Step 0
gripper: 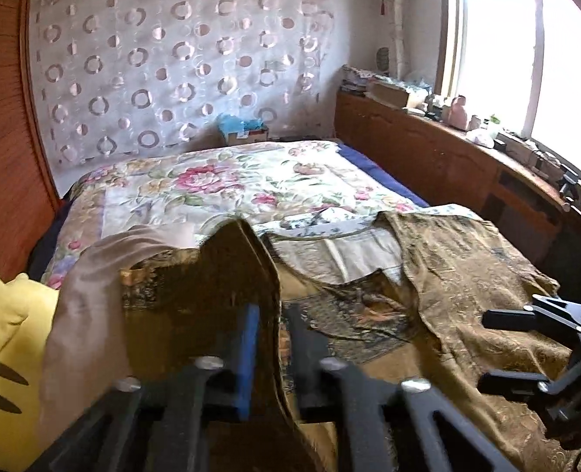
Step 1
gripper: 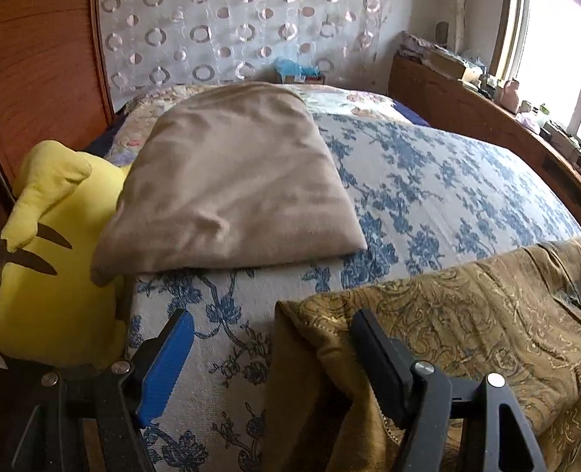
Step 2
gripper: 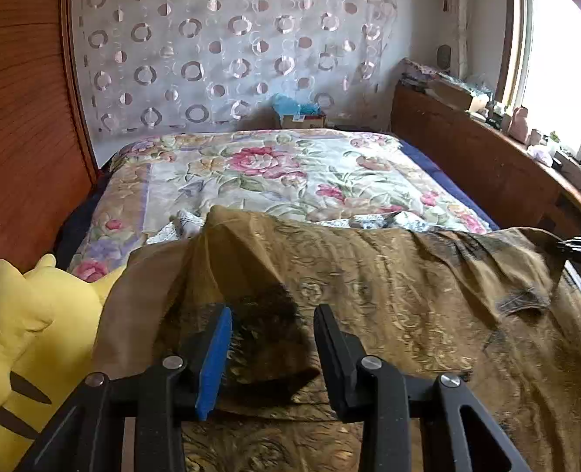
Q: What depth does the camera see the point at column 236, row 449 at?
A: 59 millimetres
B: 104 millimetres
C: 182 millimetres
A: B
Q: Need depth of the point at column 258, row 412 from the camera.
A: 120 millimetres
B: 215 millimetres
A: A
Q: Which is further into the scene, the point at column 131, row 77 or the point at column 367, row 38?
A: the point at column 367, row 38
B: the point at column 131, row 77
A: A
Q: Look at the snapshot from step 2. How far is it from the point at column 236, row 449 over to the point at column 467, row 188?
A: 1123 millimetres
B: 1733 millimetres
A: B
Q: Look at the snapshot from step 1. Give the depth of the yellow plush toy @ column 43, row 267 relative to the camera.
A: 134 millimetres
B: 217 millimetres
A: B
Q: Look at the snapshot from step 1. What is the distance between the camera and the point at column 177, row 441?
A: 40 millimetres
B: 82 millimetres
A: B
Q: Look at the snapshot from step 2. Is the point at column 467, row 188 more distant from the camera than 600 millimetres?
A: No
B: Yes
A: B
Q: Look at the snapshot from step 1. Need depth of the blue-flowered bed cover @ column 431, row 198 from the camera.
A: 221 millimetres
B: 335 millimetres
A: A
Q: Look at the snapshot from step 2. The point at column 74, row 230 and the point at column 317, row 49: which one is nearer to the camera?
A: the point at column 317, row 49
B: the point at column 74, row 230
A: B
